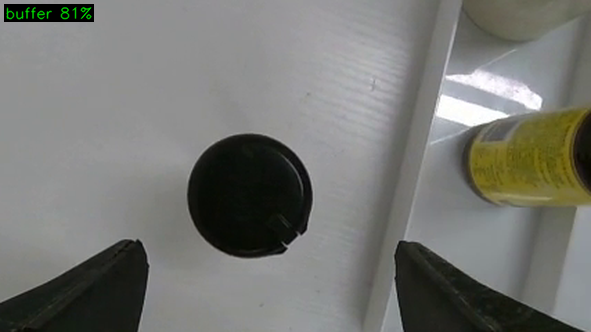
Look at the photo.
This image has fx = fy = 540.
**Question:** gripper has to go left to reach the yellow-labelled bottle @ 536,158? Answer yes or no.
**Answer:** No

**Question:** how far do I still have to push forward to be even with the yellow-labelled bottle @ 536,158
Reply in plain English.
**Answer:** Along the gripper's pointing direction, the yellow-labelled bottle @ 536,158 lies ahead of the fingertips by 5.8 centimeters.

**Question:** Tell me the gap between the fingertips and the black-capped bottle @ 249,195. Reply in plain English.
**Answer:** Distance from the fingertips to the black-capped bottle @ 249,195: 3.1 centimeters.

